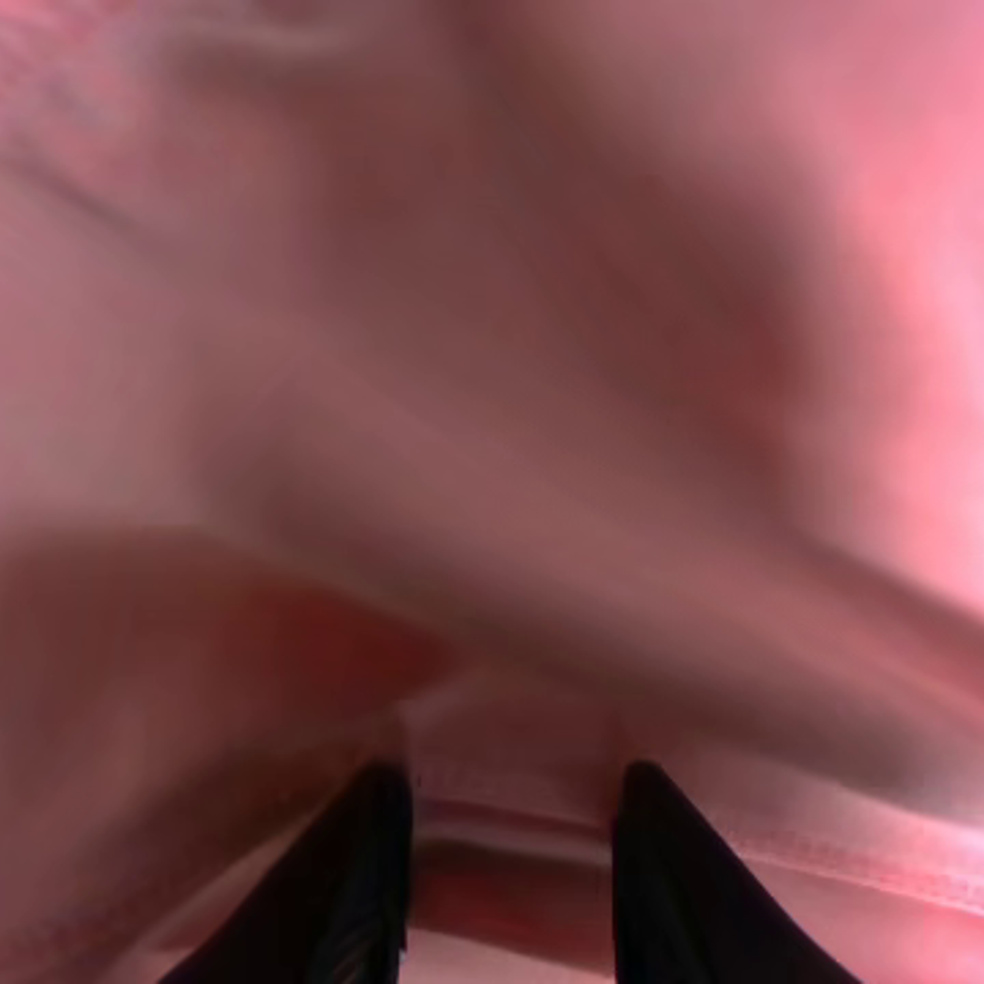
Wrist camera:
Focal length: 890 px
Find the distance between the pink cloth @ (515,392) and the camera.
=> 97 millimeters
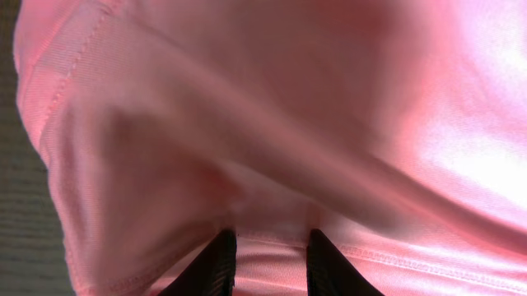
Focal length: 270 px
Find the distance between the pink cloth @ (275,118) and the camera.
=> 87 millimeters
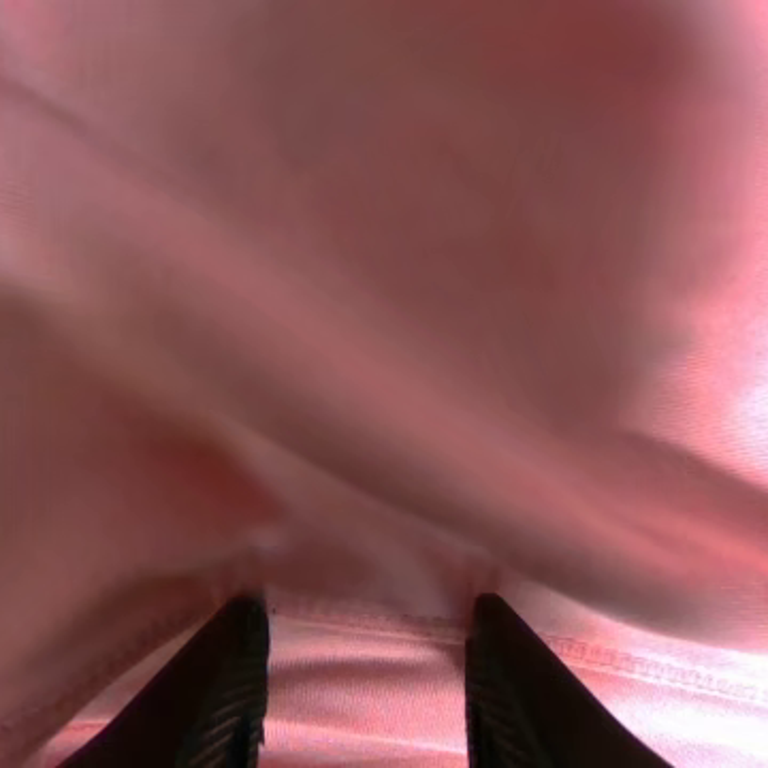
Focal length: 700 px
Find the distance between the pink cloth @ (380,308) and the camera.
=> 88 millimeters
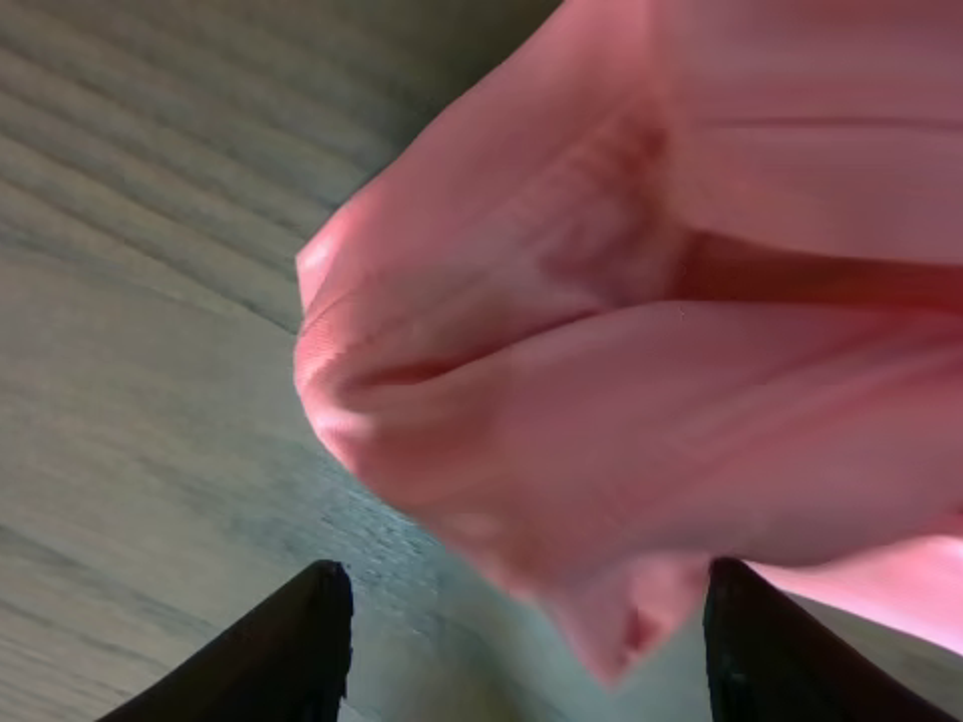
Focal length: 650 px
Find the distance between the pink cloth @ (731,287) and the camera.
=> 93 millimeters
